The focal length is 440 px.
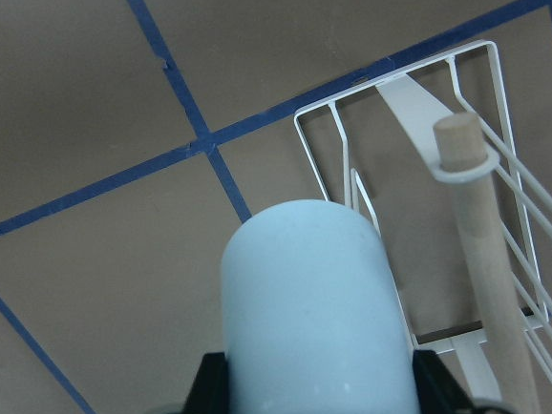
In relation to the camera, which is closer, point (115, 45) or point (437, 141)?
point (437, 141)

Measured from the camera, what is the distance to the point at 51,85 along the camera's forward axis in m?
0.31

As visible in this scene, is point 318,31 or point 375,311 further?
point 318,31

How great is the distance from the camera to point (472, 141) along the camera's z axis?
0.13m

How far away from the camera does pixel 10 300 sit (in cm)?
39.2

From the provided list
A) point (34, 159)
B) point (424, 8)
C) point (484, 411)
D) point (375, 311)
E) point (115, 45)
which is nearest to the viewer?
point (484, 411)

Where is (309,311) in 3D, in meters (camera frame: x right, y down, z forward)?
(0.010, 0.030, 0.128)

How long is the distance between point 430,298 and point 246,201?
6.61 inches

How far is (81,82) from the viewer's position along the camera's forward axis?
30.9cm

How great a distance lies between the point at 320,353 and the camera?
0.394ft

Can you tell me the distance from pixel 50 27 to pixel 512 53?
300 mm

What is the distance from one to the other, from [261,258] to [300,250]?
0.51 inches

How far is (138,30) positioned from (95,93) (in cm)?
5.4

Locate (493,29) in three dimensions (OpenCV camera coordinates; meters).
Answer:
(0.135, -0.111, 0.274)

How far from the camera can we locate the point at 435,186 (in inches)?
12.53

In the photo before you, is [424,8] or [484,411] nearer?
[484,411]

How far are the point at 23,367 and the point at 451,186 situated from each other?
0.44 metres

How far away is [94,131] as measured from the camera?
0.32 m

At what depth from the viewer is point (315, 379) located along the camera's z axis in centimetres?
11.6

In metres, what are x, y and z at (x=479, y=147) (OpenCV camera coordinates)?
(0.061, -0.018, 0.132)

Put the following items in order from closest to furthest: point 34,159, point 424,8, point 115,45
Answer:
point 424,8 → point 115,45 → point 34,159

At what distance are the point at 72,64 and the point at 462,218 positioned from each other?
27.5 cm

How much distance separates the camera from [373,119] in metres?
0.30
